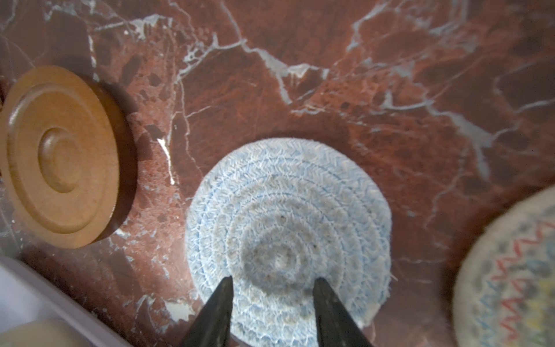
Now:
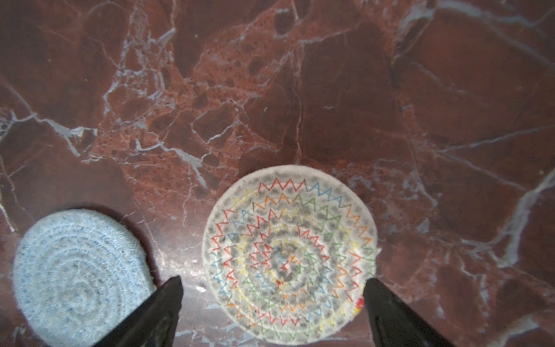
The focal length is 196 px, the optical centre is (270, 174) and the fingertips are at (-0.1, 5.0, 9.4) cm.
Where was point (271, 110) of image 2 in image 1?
out of view
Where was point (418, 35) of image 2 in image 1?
out of view
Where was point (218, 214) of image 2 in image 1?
[527, 226]
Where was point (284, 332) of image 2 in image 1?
out of view
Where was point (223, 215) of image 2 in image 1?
[534, 231]
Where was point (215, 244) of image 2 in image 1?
[499, 270]
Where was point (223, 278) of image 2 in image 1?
[493, 324]
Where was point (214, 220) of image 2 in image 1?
[515, 233]
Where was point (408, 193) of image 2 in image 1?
out of view
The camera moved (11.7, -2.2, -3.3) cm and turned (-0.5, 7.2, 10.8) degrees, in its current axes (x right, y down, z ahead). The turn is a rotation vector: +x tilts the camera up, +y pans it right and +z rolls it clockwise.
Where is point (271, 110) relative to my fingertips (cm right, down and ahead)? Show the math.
In image 1: out of view, so can't triangulate
Depth: about 11.2 cm
Right of the camera: about 0.1 cm
Down from the camera: about -3.4 cm
From the fingertips = (right, down, depth) - fingertips = (0.1, -3.4, 11.2) - (-0.1, 5.0, 9.4) = (0.2, -8.4, 1.8) cm
Between the fingers? no
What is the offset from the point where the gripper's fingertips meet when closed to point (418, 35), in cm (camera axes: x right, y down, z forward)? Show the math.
In image 1: out of view, so can't triangulate
Depth: about 10.0 cm
Right of the camera: about 7.6 cm
Down from the camera: about -6.7 cm
From the fingertips = (right, down, depth) - fingertips = (7.6, -6.7, 10.0) - (-0.1, 5.0, 9.4) = (7.7, -11.7, 0.6) cm
Between the fingers? no
